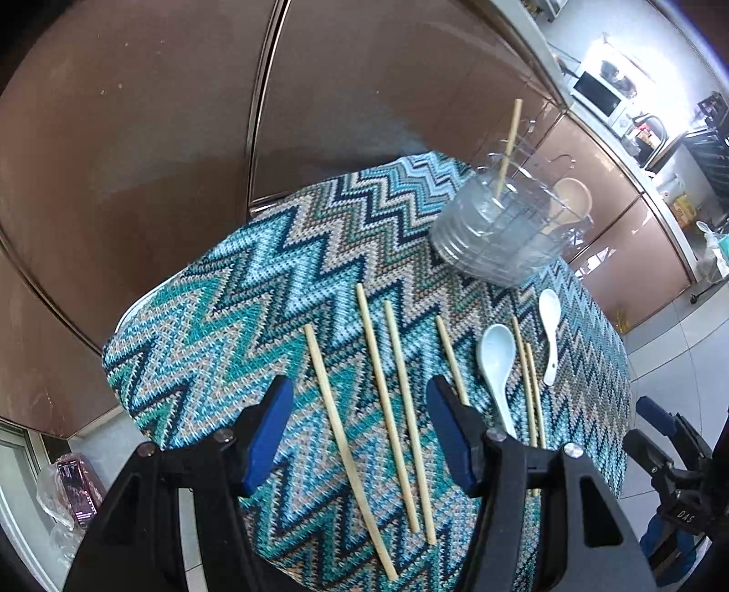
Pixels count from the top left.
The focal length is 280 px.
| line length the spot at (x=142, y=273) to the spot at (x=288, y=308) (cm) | 20.0 |
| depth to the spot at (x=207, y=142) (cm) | 18.9 |
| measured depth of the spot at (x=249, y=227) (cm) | 23.7 |
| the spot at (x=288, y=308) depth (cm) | 21.4 |
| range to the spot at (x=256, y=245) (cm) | 23.0 |
